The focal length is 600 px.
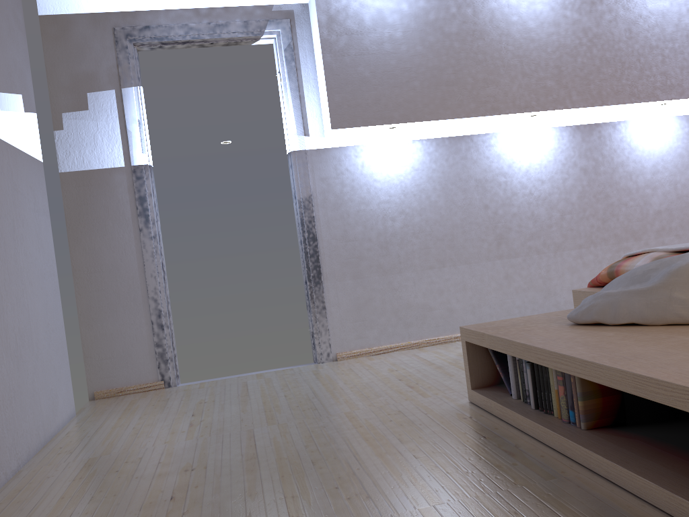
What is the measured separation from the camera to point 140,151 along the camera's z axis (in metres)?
3.47

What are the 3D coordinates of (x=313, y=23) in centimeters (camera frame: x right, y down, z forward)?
(-18, -141, 358)

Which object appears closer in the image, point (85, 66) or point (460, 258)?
point (85, 66)

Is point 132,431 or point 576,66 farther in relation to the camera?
point 576,66

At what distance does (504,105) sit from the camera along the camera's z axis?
3664 mm

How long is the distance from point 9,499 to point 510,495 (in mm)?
1584

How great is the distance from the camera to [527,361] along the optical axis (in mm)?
2040

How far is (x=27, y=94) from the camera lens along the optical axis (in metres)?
2.94

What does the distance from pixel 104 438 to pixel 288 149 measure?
1.95 m

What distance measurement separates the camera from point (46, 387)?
268 cm

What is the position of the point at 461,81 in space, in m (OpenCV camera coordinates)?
(0.71, -1.07, 3.61)

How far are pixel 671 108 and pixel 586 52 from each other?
87 cm

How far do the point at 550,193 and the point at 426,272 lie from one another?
3.30ft

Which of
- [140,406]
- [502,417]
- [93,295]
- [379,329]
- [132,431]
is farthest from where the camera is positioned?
[379,329]

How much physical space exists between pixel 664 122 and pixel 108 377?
3.98 meters

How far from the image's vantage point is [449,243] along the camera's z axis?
3823mm

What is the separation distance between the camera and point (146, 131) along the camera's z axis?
3.51 m

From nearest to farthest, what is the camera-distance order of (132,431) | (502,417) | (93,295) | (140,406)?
(502,417)
(132,431)
(140,406)
(93,295)

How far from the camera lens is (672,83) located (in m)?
3.89

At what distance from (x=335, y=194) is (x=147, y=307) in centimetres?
130

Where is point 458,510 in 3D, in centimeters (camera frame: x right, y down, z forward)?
(28, 62, 146)

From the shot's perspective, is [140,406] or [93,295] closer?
[140,406]

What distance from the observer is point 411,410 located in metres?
2.38
